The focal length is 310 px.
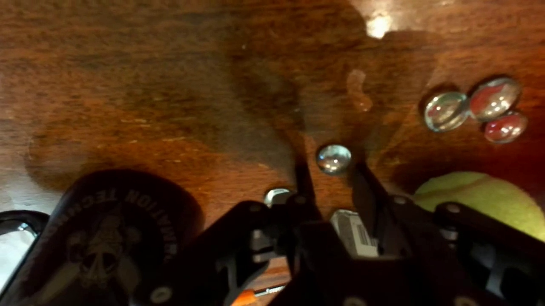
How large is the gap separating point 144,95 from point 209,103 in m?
0.028

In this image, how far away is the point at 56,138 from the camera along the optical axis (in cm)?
15.1

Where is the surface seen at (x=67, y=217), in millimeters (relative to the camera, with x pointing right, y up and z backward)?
(-95, -29, -144)

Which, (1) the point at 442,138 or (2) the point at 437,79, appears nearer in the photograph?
(2) the point at 437,79

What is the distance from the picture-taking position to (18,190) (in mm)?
175

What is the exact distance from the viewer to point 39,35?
0.118m

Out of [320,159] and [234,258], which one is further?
[320,159]

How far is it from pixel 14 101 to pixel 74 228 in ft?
0.201

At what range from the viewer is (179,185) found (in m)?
0.175

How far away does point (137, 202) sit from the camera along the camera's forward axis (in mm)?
152

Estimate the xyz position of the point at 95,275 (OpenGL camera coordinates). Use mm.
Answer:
(-71, -48, -123)

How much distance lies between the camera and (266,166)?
0.166 metres

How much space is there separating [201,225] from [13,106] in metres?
0.109

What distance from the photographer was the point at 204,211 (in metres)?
0.191

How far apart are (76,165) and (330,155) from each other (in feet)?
0.434

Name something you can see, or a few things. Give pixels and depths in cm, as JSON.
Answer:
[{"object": "tennis ball", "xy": [485, 202], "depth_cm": 12.8}, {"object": "white packet", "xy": [357, 236], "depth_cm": 17.3}, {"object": "brown wooden tabletop", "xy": [106, 77], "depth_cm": 13.0}, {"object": "black mug", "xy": [110, 238], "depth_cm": 13.5}]

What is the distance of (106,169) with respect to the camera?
6.52 inches

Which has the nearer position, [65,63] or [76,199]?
[65,63]
